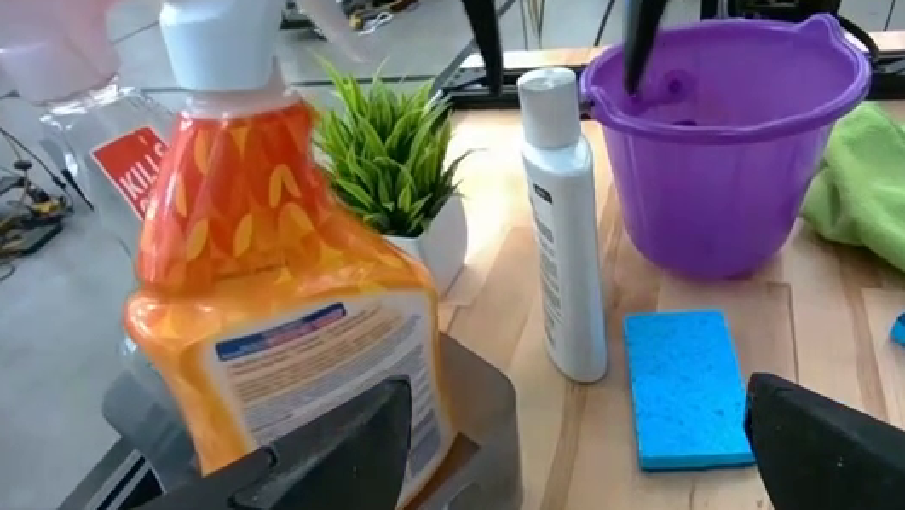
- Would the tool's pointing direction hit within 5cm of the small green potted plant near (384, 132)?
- Nope.
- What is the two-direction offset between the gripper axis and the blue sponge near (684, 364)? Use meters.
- Right 0.079m, down 0.091m.
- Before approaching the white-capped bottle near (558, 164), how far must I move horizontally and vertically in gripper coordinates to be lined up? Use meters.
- Right 0.001m, up 0.027m.
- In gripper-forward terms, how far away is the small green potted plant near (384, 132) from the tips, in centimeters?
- Roughly 26.2cm.
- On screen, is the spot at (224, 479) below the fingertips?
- Yep.
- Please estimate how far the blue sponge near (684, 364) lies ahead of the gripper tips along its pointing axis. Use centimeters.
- Roughly 19.6cm.
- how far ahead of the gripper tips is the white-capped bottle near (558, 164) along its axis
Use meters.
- Roughly 0.162m.
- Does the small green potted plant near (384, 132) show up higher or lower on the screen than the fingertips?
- Higher.
